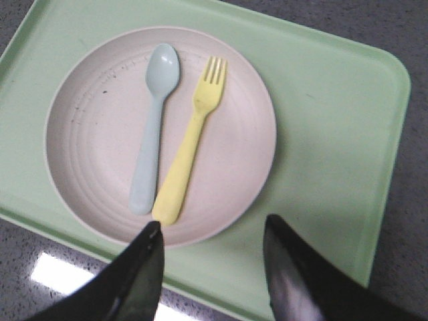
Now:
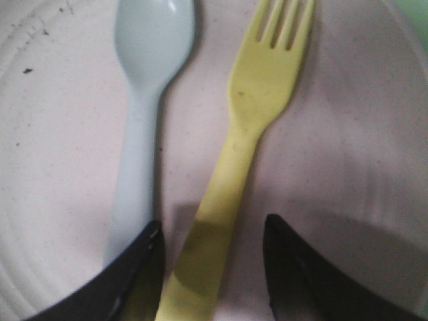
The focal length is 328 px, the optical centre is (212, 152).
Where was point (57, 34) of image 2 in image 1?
[119, 77]
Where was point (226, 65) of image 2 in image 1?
[192, 90]
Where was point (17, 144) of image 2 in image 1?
[96, 123]
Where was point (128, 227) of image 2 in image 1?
[147, 155]
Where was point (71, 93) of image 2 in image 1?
[123, 101]
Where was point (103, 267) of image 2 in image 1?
[133, 176]
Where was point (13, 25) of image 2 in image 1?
[101, 72]
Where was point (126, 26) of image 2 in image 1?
[150, 74]
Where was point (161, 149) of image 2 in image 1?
[163, 124]
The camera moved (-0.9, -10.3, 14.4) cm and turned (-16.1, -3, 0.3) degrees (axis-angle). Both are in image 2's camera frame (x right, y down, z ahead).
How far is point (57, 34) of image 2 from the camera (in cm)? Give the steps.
Match in image 1: (119, 77)
Lens distortion: small
With the camera's turn undone = (119, 77) rotated by (16.1, 3, -0.3) degrees = (127, -27)
Shift in x = 127 - 57 = 70 px
Pixels from centre = 127 - 212 = -85 px
Depth = (focal length * move right - pixels from centre * move ahead) / shift = (328 * (-0.9) - (-85) * 14.4) / 70 = (-295.2 - (-1224)) / 70 = 928.8 / 70 = 13.3 cm
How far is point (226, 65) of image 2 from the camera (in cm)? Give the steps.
Match in image 1: (192, 90)
Lens distortion: small
With the camera's turn undone = (192, 90) rotated by (16.1, 3, -0.3) degrees = (208, -13)
Shift in y = -13 - 65 = -78 px
Pixels from centre = -13 - 152 = -165 px
Depth = (focal length * move down - pixels from centre * move ahead) / shift = (328 * (-10.3) - (-165) * 14.4) / (-78) = (-3378.4 - (-2376)) / (-78) = -1002.4 / (-78) = 12.9 cm
